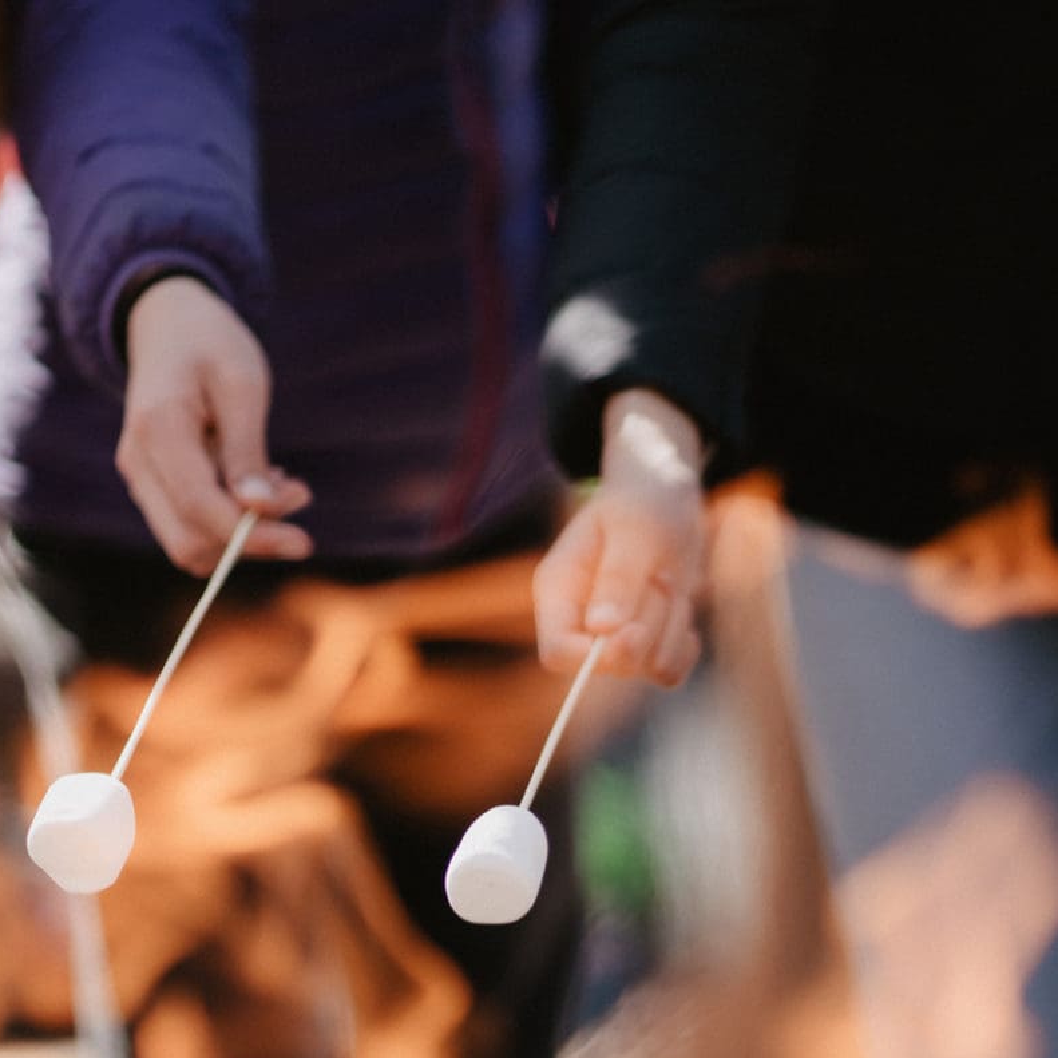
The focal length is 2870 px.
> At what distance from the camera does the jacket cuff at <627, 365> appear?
approx. 98 centimeters
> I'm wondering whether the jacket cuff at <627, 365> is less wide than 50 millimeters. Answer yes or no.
no
